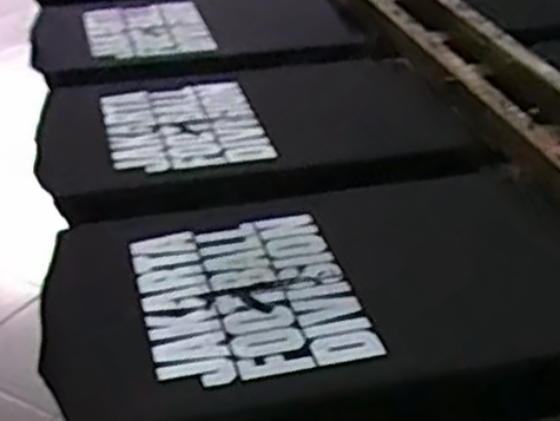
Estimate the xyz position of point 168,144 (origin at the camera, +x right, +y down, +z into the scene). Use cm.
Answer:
(-17.3, -10.2, 140.0)

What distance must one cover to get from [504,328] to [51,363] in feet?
1.612

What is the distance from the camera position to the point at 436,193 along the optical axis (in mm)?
1197

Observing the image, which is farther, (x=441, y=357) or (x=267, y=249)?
(x=267, y=249)

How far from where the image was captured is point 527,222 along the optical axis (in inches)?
44.54

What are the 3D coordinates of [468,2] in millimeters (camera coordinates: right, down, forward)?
(390, -429, 1863)

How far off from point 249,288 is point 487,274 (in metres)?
0.280

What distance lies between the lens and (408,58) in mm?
1638

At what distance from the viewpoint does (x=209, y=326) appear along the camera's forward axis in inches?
39.08

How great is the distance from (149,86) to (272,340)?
781 millimetres

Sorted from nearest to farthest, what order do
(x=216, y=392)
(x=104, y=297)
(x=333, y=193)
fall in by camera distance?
(x=216, y=392), (x=104, y=297), (x=333, y=193)

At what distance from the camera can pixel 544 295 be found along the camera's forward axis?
3.250 feet

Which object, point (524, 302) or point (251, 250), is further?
point (251, 250)

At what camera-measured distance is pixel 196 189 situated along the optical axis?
1.255m

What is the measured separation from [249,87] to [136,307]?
2.152 ft

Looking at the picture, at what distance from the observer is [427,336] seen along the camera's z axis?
3.137 feet

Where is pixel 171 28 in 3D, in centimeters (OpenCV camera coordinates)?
(-23.1, -38.6, 193.3)

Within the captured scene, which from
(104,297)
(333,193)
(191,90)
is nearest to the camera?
(104,297)

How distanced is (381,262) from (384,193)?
147 millimetres

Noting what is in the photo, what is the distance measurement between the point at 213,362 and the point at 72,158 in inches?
20.74

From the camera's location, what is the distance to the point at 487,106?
57.03 inches

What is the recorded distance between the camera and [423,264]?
1.083 m

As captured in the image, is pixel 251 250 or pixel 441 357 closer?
pixel 441 357
